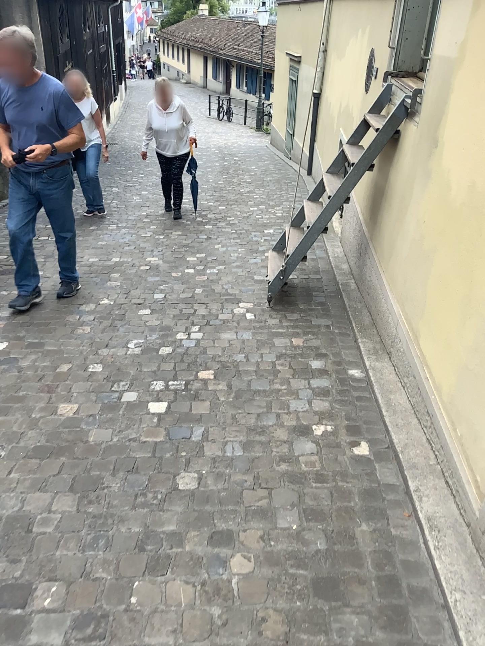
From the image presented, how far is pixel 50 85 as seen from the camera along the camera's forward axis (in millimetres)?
3232

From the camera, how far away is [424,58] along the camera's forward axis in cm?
275

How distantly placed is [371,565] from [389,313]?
1610mm

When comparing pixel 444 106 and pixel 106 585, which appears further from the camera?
pixel 444 106

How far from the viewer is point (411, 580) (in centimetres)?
165

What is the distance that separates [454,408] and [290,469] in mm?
670

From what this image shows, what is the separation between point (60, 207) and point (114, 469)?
211 centimetres

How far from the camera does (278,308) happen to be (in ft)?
12.2

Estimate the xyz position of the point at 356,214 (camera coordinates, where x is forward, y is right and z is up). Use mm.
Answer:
(4164, 884, 783)

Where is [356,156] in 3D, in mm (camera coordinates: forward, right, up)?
(3348, 711, 990)

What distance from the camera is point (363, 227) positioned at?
399 centimetres

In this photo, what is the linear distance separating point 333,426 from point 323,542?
0.70m

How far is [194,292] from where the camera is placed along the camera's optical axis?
4.00m

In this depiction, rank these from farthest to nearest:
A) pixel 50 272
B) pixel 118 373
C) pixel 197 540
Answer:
pixel 50 272 > pixel 118 373 > pixel 197 540

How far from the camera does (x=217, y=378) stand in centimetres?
283

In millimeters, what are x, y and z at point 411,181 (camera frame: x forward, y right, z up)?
(2795, 881, 696)

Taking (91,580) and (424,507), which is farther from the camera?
(424,507)

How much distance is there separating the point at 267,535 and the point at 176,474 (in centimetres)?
46

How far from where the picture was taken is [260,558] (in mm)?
1729

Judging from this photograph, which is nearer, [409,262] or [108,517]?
[108,517]

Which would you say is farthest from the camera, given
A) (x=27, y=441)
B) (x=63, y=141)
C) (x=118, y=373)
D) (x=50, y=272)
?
(x=50, y=272)

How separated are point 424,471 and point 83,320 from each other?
2.33 metres

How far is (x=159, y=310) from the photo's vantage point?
3678 mm
